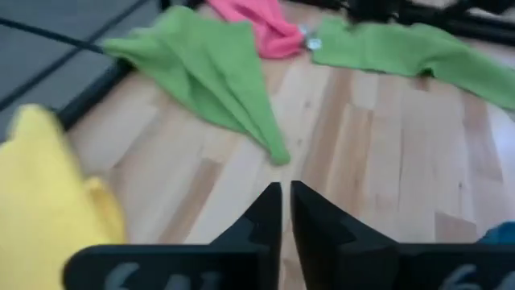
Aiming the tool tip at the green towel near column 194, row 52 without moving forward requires 12.7 centimeters to the left and 5.7 centimeters up.
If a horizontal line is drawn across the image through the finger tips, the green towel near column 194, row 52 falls above it.
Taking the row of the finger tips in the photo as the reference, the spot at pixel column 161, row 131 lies above it.
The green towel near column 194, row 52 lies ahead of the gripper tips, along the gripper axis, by 39.1 centimeters.
